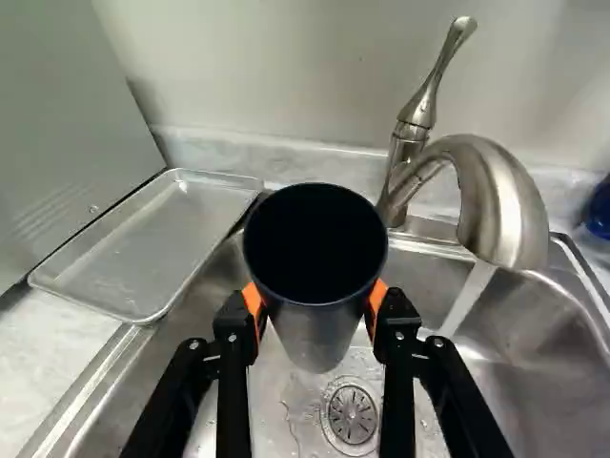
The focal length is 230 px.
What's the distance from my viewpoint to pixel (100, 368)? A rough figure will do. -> Roughly 24 centimetres from the viewpoint.
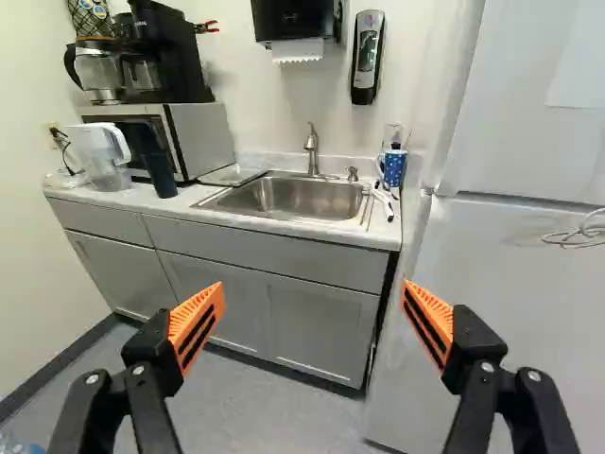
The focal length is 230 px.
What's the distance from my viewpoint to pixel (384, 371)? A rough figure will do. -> Roughly 62 centimetres from the viewpoint.
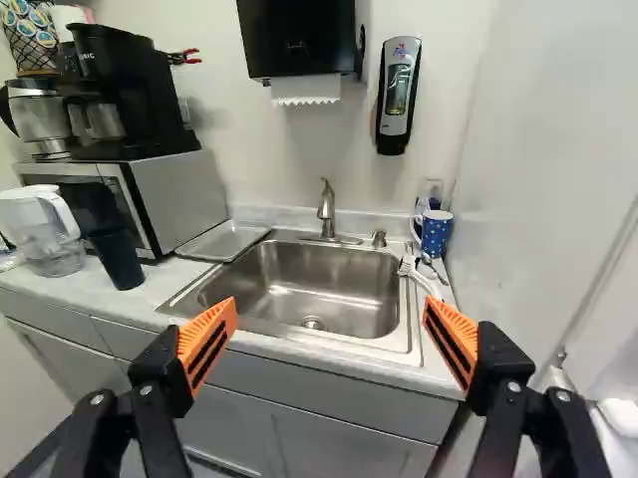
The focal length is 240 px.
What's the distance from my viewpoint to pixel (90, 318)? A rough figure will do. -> Roughly 58 centimetres from the viewpoint.
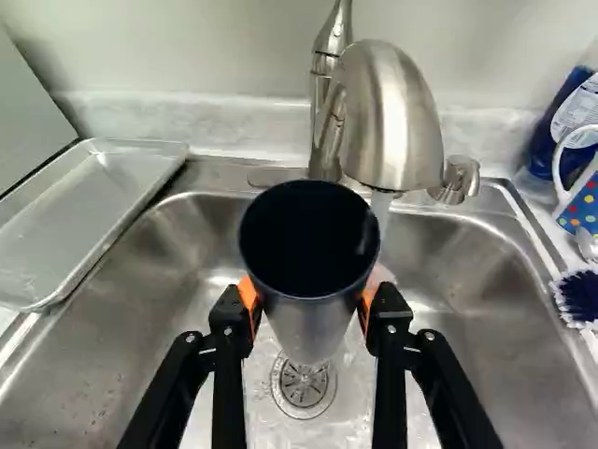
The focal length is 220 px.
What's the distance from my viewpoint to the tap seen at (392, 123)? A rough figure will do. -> Roughly 10 centimetres from the viewpoint.
